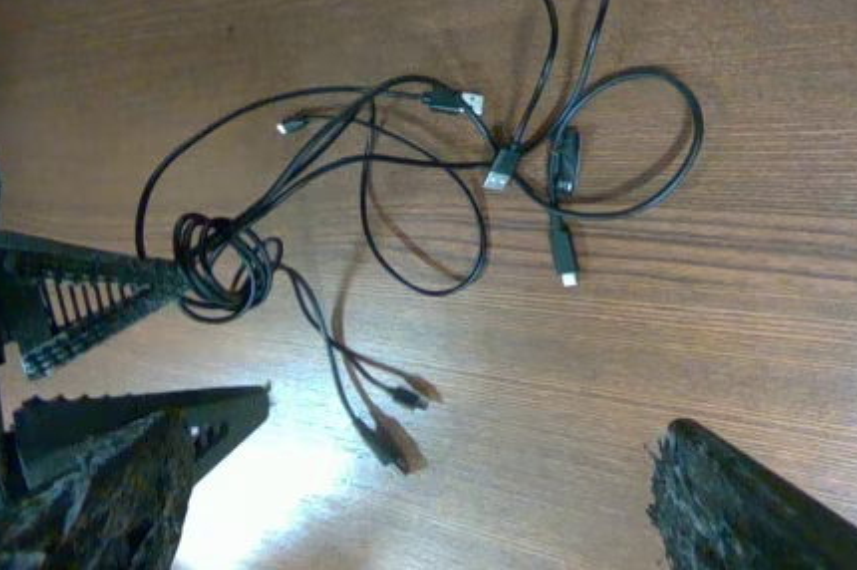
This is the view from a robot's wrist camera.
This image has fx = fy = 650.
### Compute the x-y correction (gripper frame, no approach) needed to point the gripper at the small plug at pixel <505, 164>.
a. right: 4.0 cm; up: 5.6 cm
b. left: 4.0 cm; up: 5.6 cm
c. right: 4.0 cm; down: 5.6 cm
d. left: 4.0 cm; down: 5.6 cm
c. right: 4.0 cm; down: 5.6 cm

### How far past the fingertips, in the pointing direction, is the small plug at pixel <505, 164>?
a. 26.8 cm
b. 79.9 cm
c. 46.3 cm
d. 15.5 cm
a. 26.8 cm

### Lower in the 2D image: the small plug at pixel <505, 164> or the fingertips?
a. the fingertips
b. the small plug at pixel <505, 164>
a. the fingertips

